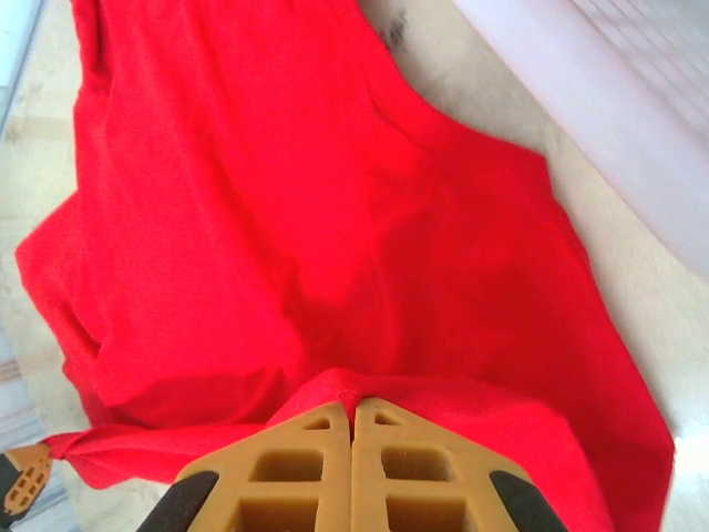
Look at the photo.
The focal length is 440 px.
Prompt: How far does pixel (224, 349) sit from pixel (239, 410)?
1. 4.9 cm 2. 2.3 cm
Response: 1

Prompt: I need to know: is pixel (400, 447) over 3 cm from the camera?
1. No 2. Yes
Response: 2

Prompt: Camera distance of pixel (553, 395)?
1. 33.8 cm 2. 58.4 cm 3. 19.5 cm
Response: 3

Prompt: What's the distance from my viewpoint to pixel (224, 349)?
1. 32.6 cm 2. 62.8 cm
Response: 1

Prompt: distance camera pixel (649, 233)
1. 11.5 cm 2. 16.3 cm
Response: 2

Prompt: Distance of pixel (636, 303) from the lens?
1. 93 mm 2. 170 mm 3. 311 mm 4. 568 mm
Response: 2

